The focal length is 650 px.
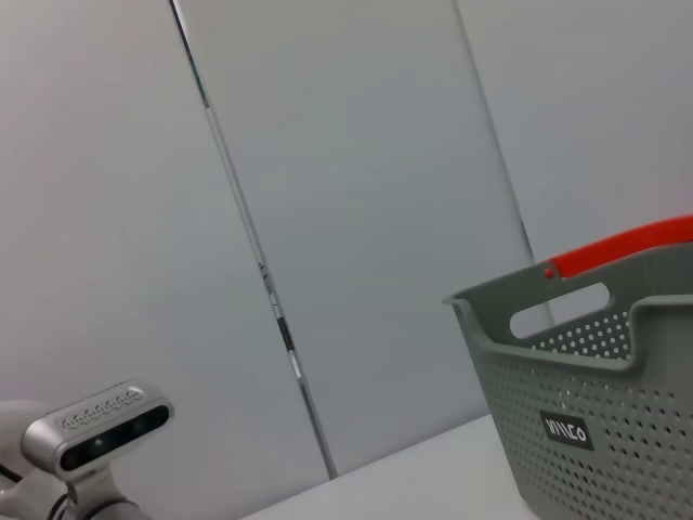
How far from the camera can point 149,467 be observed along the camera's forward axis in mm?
807

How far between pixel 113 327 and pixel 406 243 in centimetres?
38.6

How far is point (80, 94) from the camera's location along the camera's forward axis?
796 millimetres

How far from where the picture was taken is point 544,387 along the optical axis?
462 millimetres

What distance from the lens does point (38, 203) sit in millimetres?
783

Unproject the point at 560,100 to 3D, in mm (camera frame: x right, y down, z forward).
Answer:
(242, -190, 771)

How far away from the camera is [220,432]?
0.82m

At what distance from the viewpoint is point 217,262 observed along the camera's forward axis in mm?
827

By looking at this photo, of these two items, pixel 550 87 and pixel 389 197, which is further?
pixel 389 197

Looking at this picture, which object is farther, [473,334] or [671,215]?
[671,215]

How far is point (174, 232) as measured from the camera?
816 mm

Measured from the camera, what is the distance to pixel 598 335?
65.4cm

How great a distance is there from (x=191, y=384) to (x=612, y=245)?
1.690ft

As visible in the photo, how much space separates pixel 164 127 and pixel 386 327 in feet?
1.25

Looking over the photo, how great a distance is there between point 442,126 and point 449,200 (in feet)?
0.33

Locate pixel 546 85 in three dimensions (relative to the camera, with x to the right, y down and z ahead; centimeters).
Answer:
(22.9, -21.1, 78.5)

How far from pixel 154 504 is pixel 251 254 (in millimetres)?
327

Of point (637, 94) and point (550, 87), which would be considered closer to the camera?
point (637, 94)

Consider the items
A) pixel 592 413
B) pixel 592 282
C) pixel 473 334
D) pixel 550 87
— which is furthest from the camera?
pixel 550 87

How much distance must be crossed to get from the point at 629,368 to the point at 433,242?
1.775ft

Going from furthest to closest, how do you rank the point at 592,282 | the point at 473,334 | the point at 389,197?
the point at 389,197 → the point at 592,282 → the point at 473,334

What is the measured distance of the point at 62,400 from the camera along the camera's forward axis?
2.579 ft

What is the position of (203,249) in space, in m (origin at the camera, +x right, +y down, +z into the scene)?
(-0.188, -0.016, 0.823)
